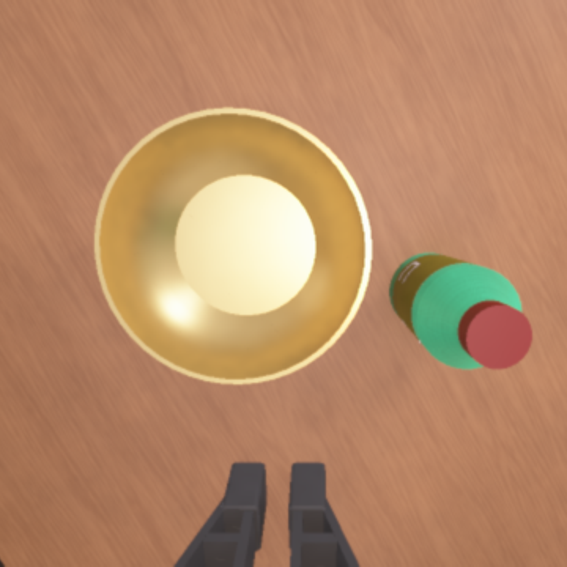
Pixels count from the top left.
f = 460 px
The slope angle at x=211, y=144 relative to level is 52°.
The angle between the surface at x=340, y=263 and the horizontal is 50°.
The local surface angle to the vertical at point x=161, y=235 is 51°.
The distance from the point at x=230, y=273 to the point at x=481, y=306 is 18 cm.
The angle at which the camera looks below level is 81°.
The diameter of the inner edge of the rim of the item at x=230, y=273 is 16 cm.
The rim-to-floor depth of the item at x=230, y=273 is 5 cm.
